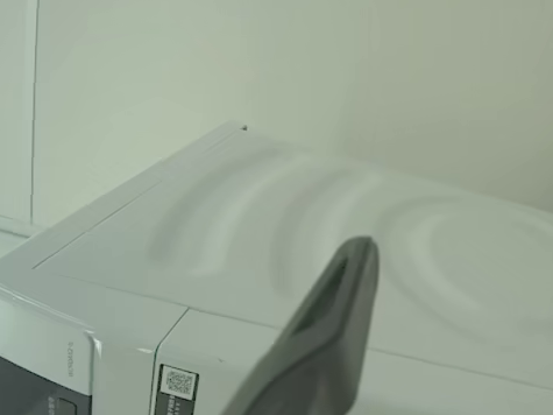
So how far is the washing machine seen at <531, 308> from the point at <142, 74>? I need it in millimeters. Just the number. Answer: 695
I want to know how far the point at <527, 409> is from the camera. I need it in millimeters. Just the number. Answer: 349
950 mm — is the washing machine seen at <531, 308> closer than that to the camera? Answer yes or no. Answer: yes
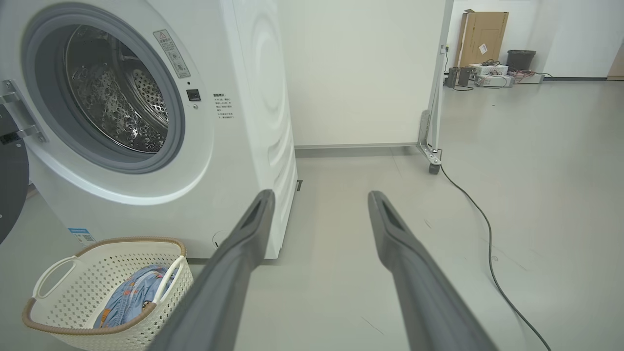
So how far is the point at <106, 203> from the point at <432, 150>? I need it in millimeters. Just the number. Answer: 1172
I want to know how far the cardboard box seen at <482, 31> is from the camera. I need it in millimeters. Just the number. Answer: 2347
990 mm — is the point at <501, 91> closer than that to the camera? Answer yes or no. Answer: no
